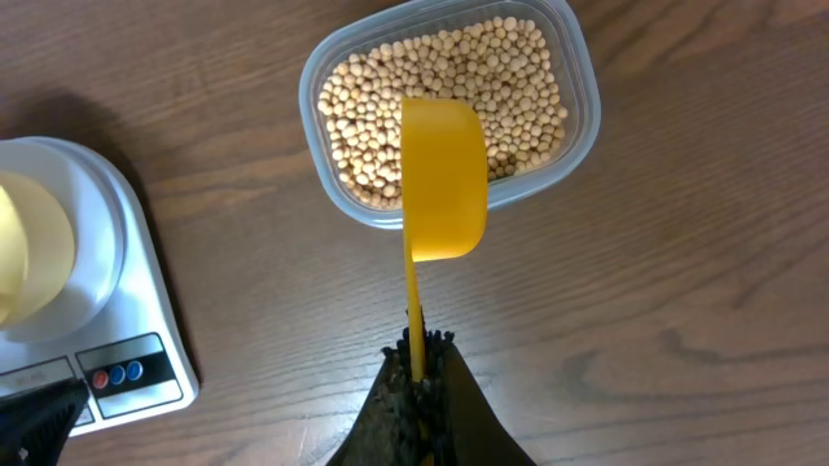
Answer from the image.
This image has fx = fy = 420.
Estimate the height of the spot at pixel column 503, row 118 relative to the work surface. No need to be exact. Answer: Its height is 5 cm.
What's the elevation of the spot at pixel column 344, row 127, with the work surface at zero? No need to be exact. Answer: It's 6 cm up.
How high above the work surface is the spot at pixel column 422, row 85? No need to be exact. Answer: Its height is 5 cm.
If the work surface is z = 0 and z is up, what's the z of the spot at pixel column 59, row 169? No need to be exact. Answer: It's 4 cm up.
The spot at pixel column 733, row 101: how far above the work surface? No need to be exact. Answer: Its height is 0 cm.
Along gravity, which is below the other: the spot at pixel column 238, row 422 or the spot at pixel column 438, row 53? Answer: The spot at pixel column 238, row 422 is lower.
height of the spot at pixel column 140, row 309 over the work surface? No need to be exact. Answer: Its height is 2 cm.
